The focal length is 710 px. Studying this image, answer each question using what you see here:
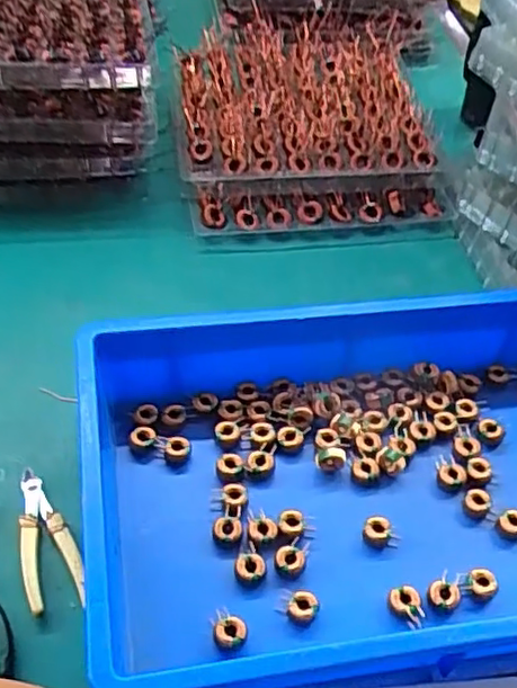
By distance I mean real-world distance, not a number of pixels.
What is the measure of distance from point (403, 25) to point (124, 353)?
644 mm

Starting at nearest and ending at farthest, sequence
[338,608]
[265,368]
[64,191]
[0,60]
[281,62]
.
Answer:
[338,608] → [265,368] → [0,60] → [64,191] → [281,62]

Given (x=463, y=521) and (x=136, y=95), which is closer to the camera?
(x=463, y=521)

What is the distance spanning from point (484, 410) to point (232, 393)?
0.21 m

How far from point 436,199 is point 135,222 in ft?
1.07

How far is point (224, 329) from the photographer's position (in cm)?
56.3

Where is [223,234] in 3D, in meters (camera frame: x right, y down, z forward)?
(-0.036, -0.109, 0.748)

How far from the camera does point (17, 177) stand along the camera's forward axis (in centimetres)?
74.3

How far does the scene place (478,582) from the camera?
0.48 metres

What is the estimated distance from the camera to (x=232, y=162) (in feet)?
2.49

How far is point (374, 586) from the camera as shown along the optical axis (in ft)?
1.60

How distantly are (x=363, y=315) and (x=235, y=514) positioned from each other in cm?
19.1

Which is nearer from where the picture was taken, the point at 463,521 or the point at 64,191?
the point at 463,521

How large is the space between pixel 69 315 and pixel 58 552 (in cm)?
26.6

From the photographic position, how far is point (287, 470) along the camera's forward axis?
551 mm

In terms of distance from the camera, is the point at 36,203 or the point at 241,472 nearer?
the point at 241,472

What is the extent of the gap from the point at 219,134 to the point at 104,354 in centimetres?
34.1

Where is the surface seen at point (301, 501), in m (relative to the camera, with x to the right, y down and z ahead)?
(0.033, 0.121, 0.530)

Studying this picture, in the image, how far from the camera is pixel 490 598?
48.1 centimetres

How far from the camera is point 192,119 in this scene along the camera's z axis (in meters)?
0.81

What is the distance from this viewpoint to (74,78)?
69.5cm

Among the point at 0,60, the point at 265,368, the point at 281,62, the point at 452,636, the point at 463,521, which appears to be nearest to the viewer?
the point at 452,636

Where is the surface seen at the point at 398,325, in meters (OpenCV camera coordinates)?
(0.116, -0.013, 0.599)
